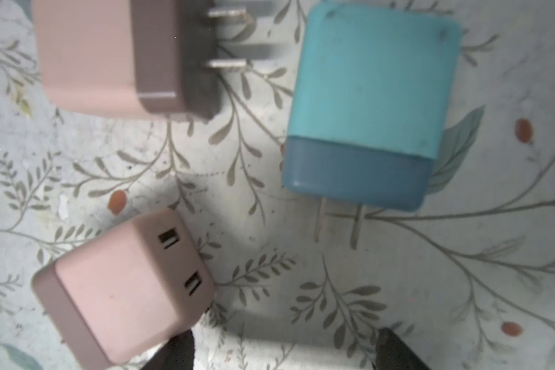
the teal cube-shaped plastic plug located at (x=369, y=102) lateral offset relative to the gripper:
right 2cm
finger alignment to the pink cube-shaped plastic plug located at (x=121, y=288):
left 6cm / up 3cm
wrist image vertical delta from the tool axis to the teal cube-shaped plastic plug located at (x=369, y=102):
up 8cm
